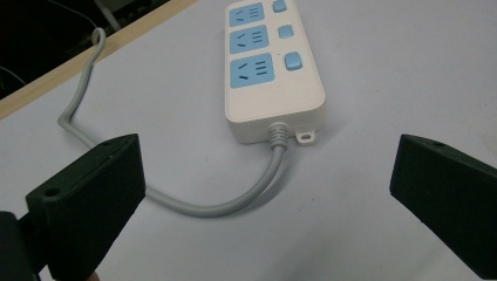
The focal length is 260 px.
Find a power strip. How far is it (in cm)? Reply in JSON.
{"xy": [274, 91], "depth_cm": 18.2}
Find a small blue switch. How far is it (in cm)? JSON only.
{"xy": [292, 56], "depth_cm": 19.5}
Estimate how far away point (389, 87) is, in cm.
19.7
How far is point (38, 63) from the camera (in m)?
1.302
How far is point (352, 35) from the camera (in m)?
0.240
